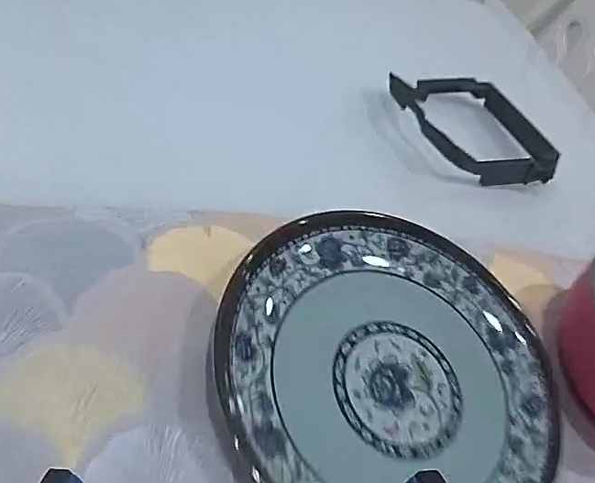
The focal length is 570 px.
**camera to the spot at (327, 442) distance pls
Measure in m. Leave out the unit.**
0.215

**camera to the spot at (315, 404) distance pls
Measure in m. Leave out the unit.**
0.223

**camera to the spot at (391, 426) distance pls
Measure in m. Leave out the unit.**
0.229

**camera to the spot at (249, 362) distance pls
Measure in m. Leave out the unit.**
0.218

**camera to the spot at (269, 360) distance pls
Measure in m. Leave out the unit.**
0.226

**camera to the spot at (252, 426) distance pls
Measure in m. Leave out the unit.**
0.200

